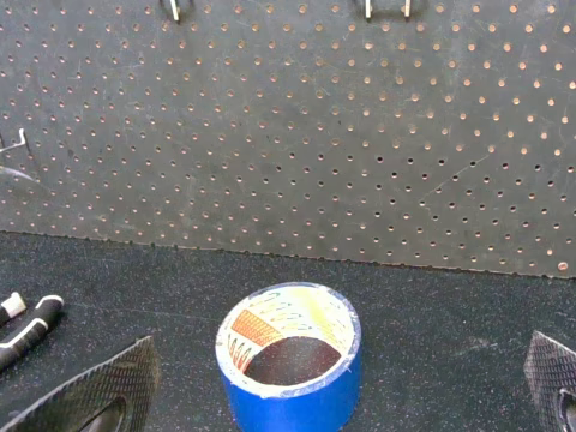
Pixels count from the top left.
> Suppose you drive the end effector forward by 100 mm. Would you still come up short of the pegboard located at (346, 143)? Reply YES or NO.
YES.
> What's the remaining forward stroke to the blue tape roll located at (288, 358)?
Around 13.0 cm forward.
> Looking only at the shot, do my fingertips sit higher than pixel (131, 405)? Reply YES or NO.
YES.
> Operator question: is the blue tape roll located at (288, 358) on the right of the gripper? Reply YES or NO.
NO.
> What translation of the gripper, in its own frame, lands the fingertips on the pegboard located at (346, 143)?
Shift 0.3 cm left, 2.7 cm down and 25.0 cm forward.
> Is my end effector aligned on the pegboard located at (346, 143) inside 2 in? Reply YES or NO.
YES.
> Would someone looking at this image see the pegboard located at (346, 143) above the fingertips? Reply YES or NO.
YES.
